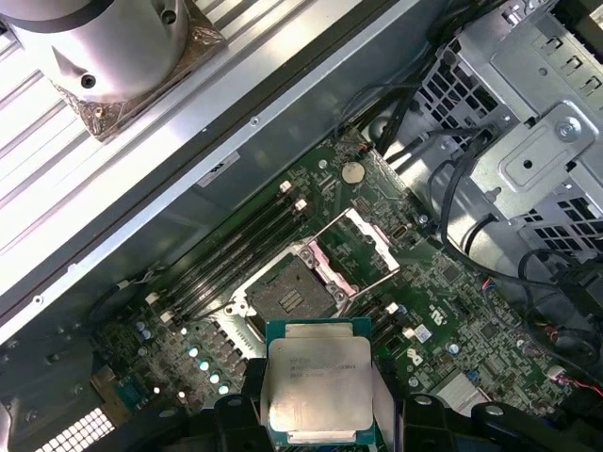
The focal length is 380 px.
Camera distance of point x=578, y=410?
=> 299 millimetres
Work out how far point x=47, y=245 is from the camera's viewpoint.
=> 359 millimetres
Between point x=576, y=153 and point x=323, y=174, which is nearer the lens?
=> point x=576, y=153
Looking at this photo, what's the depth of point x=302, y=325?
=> 176 millimetres
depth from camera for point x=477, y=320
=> 322 millimetres
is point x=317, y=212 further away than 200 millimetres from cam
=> yes
